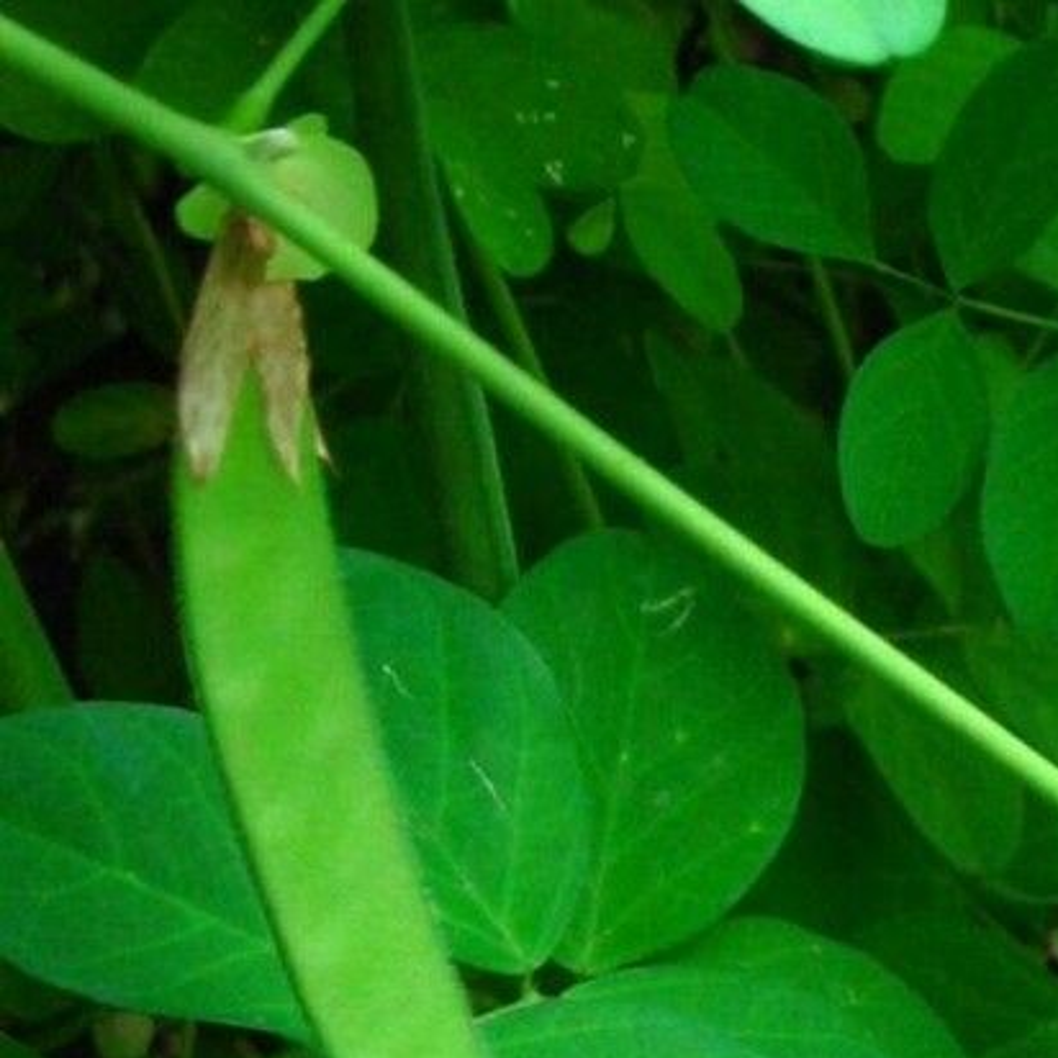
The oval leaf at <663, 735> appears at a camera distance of 0.280 m.
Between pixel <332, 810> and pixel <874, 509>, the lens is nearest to pixel <332, 810>.
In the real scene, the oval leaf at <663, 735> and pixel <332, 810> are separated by 0.048 m, point to point.
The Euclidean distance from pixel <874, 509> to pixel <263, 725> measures 0.083 m.
